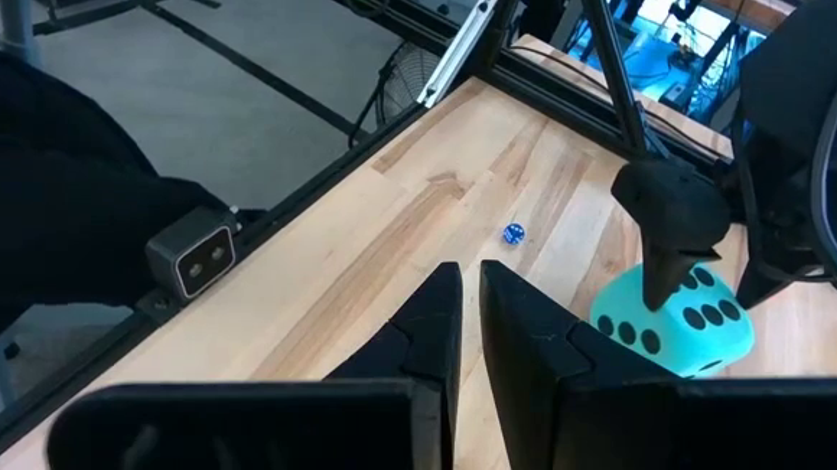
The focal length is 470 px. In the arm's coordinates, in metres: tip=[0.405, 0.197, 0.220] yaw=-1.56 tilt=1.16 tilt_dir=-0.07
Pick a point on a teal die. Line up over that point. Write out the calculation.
Teal die: pixel (694, 335)
Spot straight below the gripper: below the picture
Offset right in the picture ≈ 0.196 m
Offset up in the picture ≈ 0.098 m
Picture right, in the arm's axes = (cos(yaw), sin(yaw)) = (cos(-1.56), sin(-1.56)) = (0.011, -1.000)
Picture up, in the arm's axes = (-sin(yaw), cos(yaw)) = (1.000, 0.011)
Move = offset right × picture right + offset up × picture up = 0.196 × (0.011, -1.000) + 0.098 × (1.000, 0.011) = (0.100, -0.195) m
New position = tip + move = (0.405, 0.197) + (0.100, -0.195) = (0.505, 0.002) m
Length of the move = √(0.100² + (-0.195)²) = 0.219 m
Lined up already (within 0.02 m)? 0.219 ≥ 0.02, so no
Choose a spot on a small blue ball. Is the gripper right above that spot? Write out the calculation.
Small blue ball: pixel (513, 231)
Spot straight below the gripper: below the picture
Offset right in the picture ≈ 0.104 m
Offset up in the picture ≈ 0.230 m
Picture right, in the arm's axes = (cos(yaw), sin(yaw)) = (cos(-1.56), sin(-1.56)) = (0.011, -1.000)
Picture up, in the arm's axes = (-sin(yaw), cos(yaw)) = (1.000, 0.011)
Move = offset right × picture right + offset up × picture up = 0.104 × (0.011, -1.000) + 0.230 × (1.000, 0.011) = (0.231, -0.101) m
New position = tip + move = (0.405, 0.197) + (0.231, -0.101) = (0.636, 0.096) m
Length of the move = √(0.231² + (-0.101)²) = 0.252 m
Lined up (within 0.02 m)? 0.252 ≥ 0.02, so no
